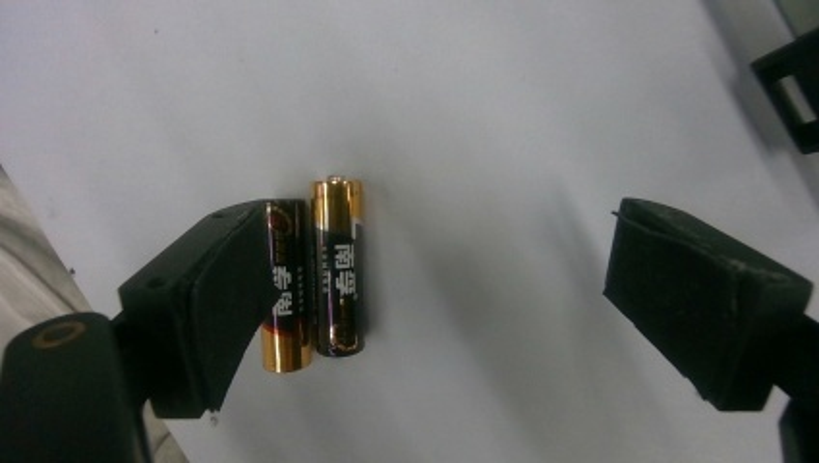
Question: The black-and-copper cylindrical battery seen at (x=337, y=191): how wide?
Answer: 0.5 in

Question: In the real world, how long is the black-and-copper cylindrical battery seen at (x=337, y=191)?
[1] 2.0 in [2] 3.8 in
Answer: [1]

